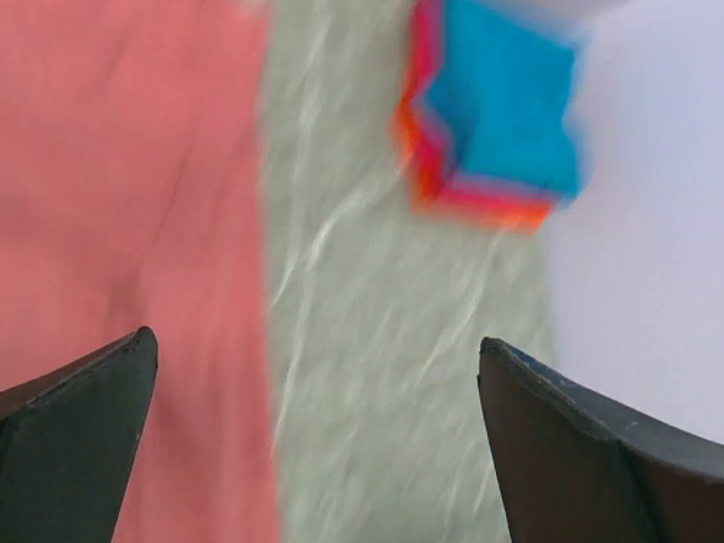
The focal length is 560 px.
Find the distance between the point at <9, 311> and the camera.
A: 22.0 centimetres
B: 14.4 centimetres
C: 51.5 centimetres
D: 33.7 centimetres
D
How much extra depth does the point at <582, 75> have over the point at <359, 503>?
A: 5.8 centimetres
B: 22.7 centimetres
C: 11.5 centimetres
B
What's nearer the camera in this picture, the point at <0, 515> or the point at <657, 56>?
A: the point at <0, 515>
B: the point at <657, 56>
A
